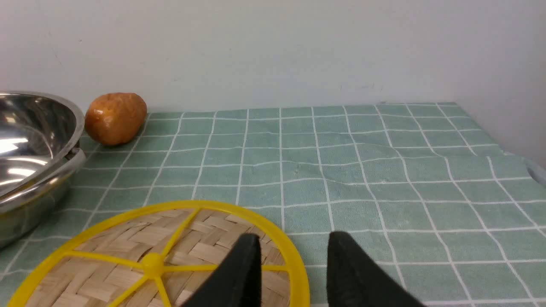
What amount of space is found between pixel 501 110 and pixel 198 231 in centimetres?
50.0

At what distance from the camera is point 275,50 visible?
532 millimetres

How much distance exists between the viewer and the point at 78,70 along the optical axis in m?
0.546

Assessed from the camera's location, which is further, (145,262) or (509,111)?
(509,111)

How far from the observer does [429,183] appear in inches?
16.31

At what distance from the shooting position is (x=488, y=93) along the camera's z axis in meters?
0.573

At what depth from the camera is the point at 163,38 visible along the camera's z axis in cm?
52.1

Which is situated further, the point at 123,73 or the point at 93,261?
the point at 123,73

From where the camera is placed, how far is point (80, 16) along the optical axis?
50.2 centimetres

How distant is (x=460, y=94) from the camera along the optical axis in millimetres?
574

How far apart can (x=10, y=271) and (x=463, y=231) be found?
0.395 meters

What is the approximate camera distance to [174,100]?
22.65 inches

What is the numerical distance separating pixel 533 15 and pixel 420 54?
0.147m

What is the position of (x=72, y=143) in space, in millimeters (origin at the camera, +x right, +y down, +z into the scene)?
(-193, -16, 359)

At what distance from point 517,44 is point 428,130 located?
0.176 meters

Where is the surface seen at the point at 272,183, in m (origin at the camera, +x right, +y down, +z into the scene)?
(-0.010, 0.025, 0.423)

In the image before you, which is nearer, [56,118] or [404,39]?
[56,118]
